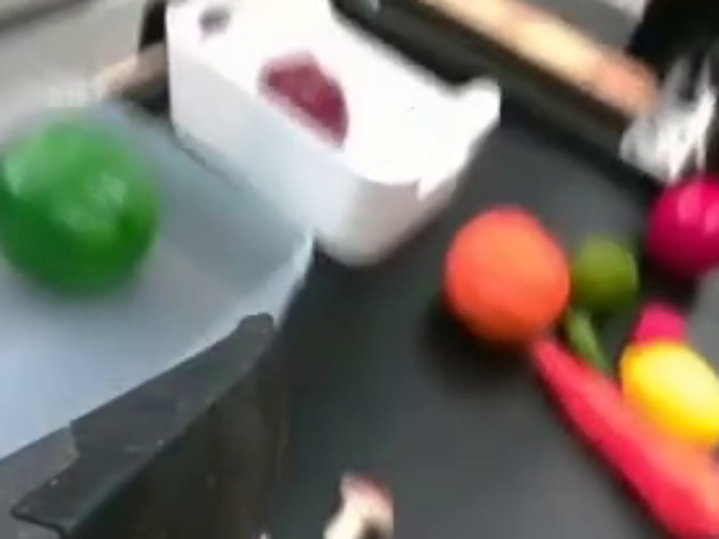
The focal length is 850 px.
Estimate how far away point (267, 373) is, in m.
0.096
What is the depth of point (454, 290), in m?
0.501
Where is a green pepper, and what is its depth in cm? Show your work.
Position in the image: (71, 199)
Opposite edges: (9, 145), (134, 270)
Span in the image = sqrt((134 - 9)**2 + (270 - 145)**2) = 177 px
Real span ~ 8.8 cm
Depth = focal length * real span / span in the image = 850 * 8.8 / 177 = 42.3 cm
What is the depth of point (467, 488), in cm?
44.5
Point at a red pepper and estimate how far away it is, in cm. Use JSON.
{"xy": [678, 477], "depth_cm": 45.4}
